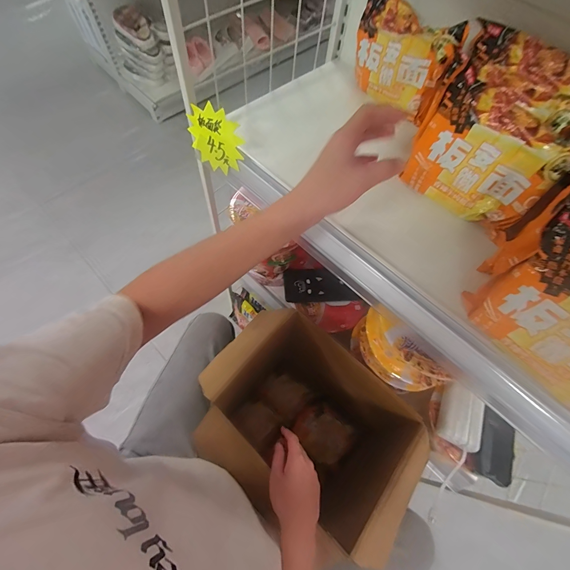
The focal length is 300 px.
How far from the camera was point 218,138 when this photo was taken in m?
0.412

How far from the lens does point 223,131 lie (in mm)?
402

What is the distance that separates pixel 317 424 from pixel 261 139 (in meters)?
0.671

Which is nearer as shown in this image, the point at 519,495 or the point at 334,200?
the point at 334,200

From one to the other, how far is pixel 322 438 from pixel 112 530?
0.645 metres

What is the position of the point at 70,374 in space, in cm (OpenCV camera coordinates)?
(-17.6, 7.3, 24.7)

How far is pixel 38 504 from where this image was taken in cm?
18.8

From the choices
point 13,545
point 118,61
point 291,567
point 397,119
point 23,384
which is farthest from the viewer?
point 118,61

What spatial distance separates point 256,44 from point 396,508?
7.554ft

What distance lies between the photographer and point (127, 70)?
1662 mm

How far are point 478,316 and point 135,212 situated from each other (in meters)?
1.843

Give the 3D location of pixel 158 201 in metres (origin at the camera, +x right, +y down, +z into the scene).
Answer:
(-0.745, -0.493, 1.771)

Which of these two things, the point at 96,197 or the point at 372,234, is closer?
the point at 372,234

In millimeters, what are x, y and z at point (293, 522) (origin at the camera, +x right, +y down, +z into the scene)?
(11, 310, 390)

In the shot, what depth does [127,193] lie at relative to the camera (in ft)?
5.609

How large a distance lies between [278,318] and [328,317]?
112 mm

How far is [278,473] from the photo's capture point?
0.428 meters

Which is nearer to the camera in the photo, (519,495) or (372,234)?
(372,234)

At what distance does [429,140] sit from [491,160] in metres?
0.075

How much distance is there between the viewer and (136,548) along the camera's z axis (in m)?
0.224

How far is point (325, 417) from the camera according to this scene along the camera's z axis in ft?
2.513

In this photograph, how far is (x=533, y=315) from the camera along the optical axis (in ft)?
0.882

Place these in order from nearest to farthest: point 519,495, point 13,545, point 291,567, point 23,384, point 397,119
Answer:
point 13,545 < point 23,384 < point 397,119 < point 291,567 < point 519,495
